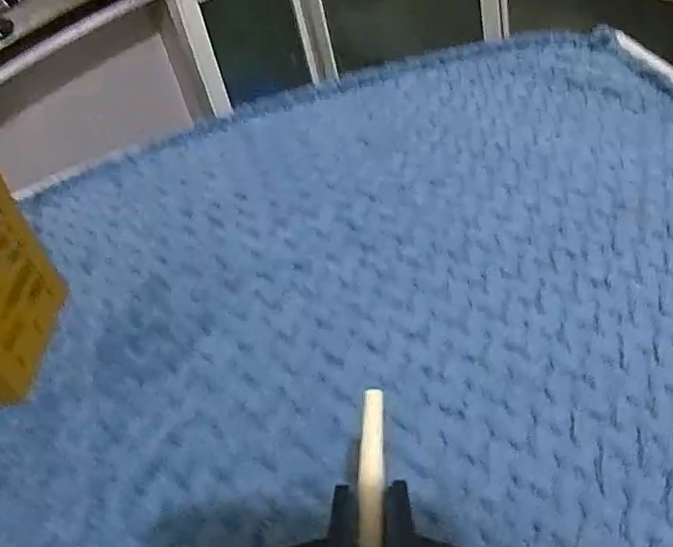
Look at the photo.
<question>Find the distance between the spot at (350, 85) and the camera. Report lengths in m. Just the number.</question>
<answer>0.379</answer>
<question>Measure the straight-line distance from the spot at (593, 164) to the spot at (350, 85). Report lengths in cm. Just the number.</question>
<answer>18.1</answer>
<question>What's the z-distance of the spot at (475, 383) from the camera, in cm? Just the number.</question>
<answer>18.5</answer>
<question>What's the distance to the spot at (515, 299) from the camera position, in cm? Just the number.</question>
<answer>20.9</answer>
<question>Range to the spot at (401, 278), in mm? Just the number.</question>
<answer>230</answer>
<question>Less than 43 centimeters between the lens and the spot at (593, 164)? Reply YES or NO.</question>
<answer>YES</answer>
